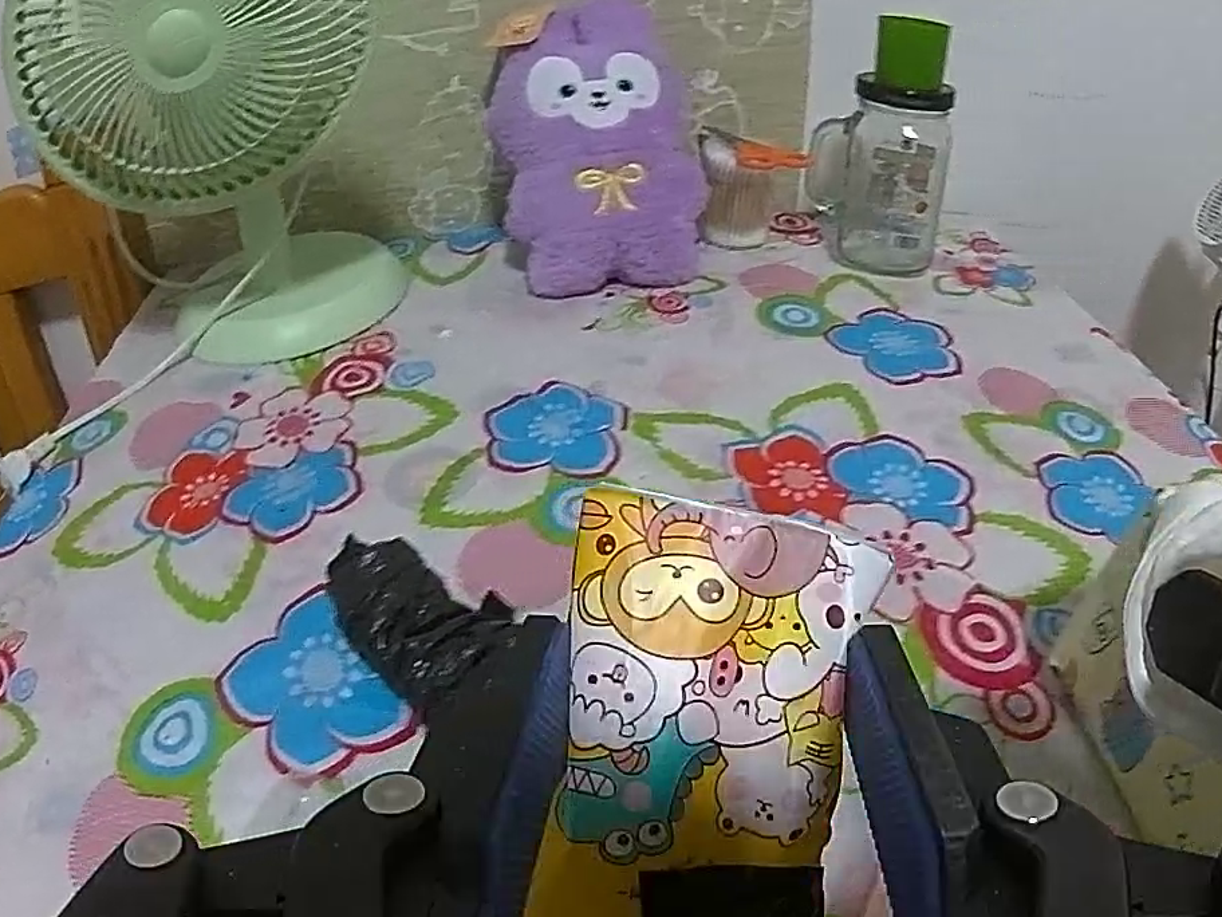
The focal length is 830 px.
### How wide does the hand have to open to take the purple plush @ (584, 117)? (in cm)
Probably around 12.0cm.

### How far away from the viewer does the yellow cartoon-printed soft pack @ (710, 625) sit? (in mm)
Around 118mm.

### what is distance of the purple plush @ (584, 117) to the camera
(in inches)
It's about 20.1in away.

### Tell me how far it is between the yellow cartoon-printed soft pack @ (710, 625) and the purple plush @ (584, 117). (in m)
Best guess: 0.463m.

